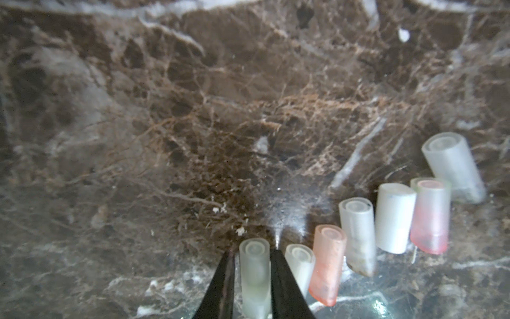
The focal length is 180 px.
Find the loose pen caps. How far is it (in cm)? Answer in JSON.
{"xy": [395, 221], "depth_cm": 9.0}
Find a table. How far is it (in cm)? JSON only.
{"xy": [193, 110], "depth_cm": 8.0}
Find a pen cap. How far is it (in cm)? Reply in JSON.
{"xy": [255, 278], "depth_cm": 8.8}
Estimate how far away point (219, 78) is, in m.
0.078
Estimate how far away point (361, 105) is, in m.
0.089
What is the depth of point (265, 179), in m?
0.090
